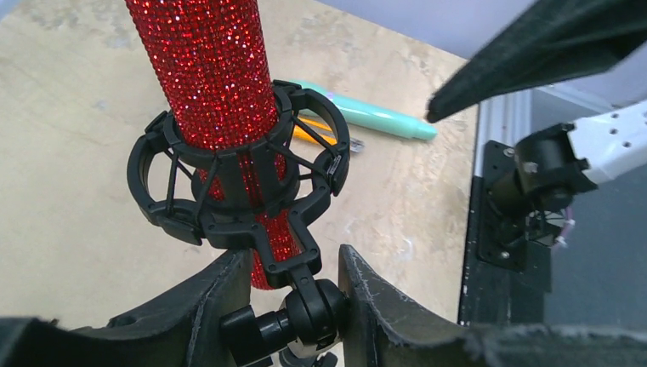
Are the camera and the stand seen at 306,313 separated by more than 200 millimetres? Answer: No.
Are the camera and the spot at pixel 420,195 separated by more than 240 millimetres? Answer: Yes.
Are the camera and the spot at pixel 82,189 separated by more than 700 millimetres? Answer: No.
